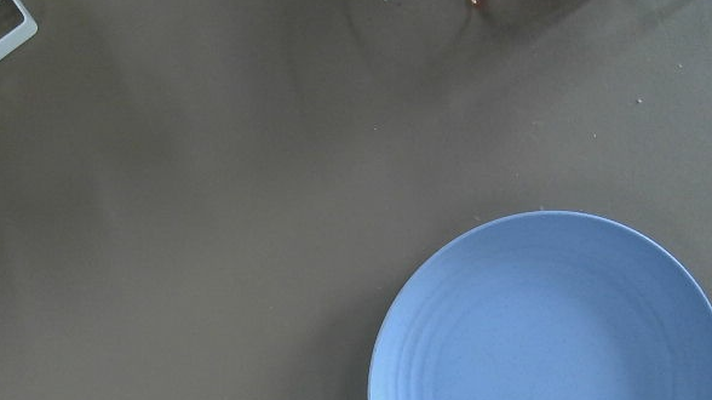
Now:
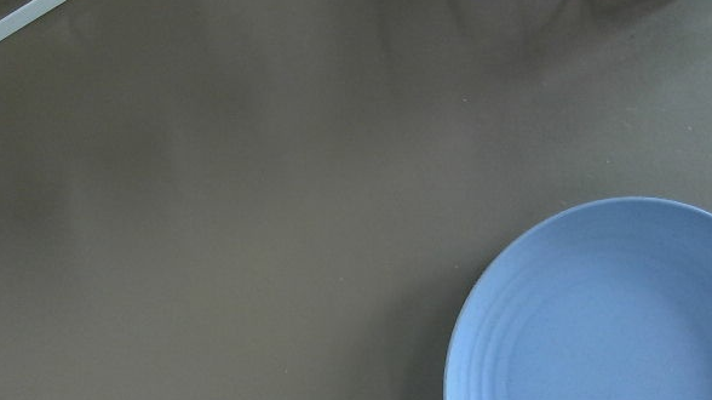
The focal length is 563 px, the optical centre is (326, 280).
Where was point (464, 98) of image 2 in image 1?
[375, 126]
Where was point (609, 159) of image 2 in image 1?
[518, 172]
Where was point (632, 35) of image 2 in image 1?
[533, 50]
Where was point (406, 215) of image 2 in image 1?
[328, 242]
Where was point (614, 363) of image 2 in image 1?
[535, 365]
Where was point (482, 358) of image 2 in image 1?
[409, 371]
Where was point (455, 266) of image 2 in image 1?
[378, 286]
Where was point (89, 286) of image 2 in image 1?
[37, 333]
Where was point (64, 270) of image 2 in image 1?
[13, 320]
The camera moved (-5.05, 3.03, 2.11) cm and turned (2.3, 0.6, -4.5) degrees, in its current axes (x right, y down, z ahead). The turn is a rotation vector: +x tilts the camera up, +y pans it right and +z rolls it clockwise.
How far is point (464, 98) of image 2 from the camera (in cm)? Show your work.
Same point in image 1: (375, 126)
Lens distortion: small
Corrected for the turn = (375, 126) rotated by (-2.3, -0.6, 4.5) degrees = (380, 154)
Parallax in x = 380 - 464 = -84 px
Pixels from centre = 380 - 326 = 54 px
Depth = (focal length * move right - pixels from centre * move ahead) / parallax = (563 * (-5.05) - 54 * 2.11) / (-84) = (-2843.15 - 113.94) / (-84) = -2957.09 / (-84) = 35.2 cm
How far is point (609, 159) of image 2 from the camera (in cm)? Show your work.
Same point in image 1: (518, 172)
Lens distortion: small
Corrected for the turn = (518, 172) rotated by (-2.3, -0.6, 4.5) degrees = (517, 211)
Parallax in x = 517 - 609 = -92 px
Pixels from centre = 517 - 326 = 191 px
Depth = (focal length * move right - pixels from centre * move ahead) / parallax = (563 * (-5.05) - 191 * 2.11) / (-92) = (-2843.15 - 403.01) / (-92) = -3246.16 / (-92) = 35.3 cm
